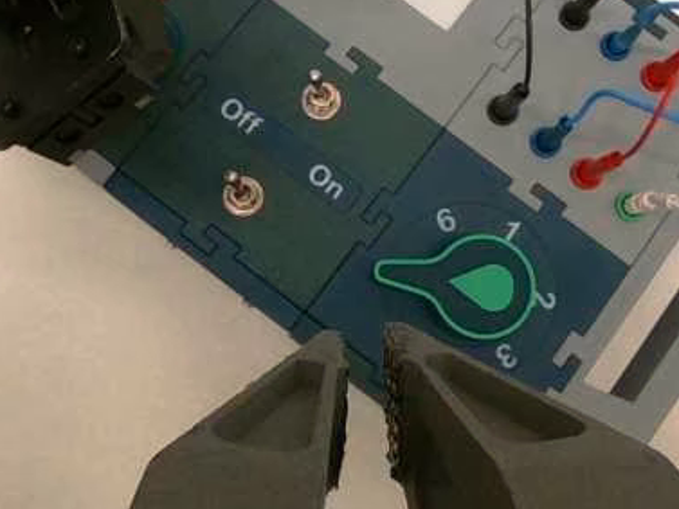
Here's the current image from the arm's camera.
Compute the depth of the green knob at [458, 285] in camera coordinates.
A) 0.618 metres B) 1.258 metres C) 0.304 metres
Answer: C
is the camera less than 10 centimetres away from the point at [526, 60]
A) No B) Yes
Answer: A
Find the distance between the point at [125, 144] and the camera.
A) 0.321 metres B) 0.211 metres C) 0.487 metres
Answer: A
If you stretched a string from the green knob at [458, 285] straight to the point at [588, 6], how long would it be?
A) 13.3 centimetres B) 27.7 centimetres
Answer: A
